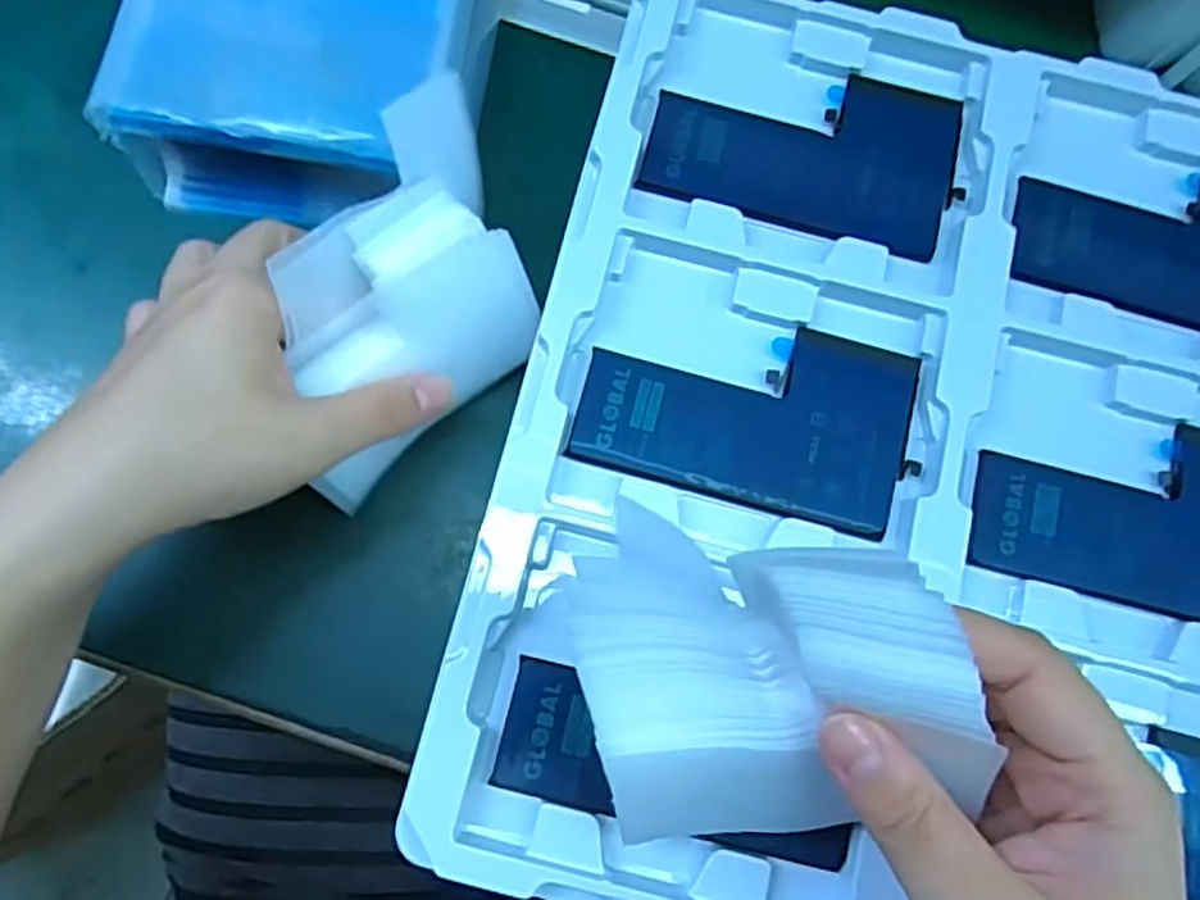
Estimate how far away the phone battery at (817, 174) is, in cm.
29.8
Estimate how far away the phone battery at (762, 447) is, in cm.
27.7
